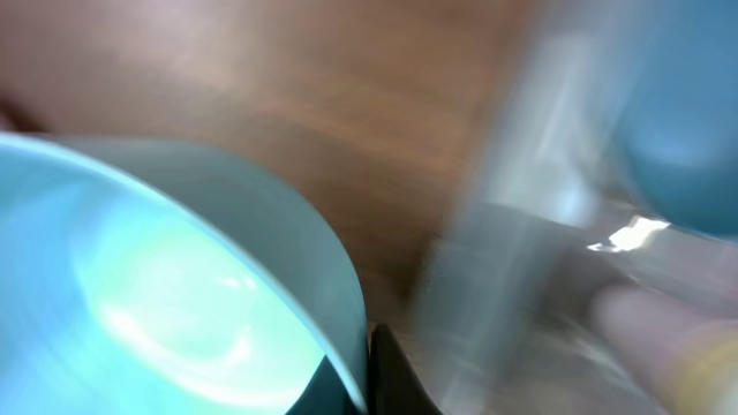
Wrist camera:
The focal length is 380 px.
In camera coordinates, the spot at pixel column 687, row 123 has a depth of 259 millimeters.
The direct distance between the spot at pixel column 230, row 19 and the spot at pixel column 59, row 362 works out to 209 millimeters.
The spot at pixel column 61, row 44 and the spot at pixel column 59, row 362 differ in depth, and the closer of them is the spot at pixel column 59, row 362.
